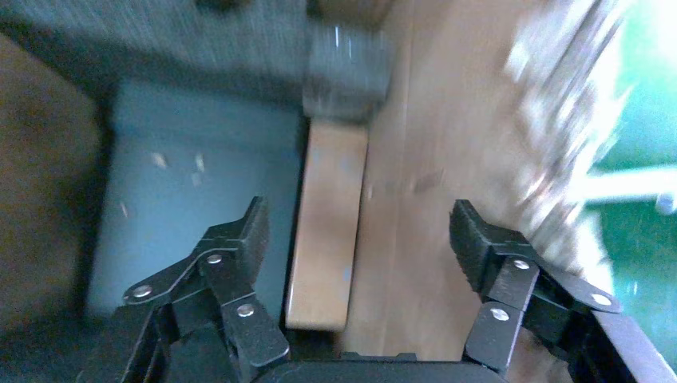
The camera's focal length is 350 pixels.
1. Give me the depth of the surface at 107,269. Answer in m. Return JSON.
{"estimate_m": 0.314}
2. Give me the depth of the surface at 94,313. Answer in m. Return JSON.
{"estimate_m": 0.309}
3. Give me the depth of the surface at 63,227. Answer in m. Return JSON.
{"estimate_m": 0.291}
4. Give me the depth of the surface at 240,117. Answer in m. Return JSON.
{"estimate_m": 0.317}
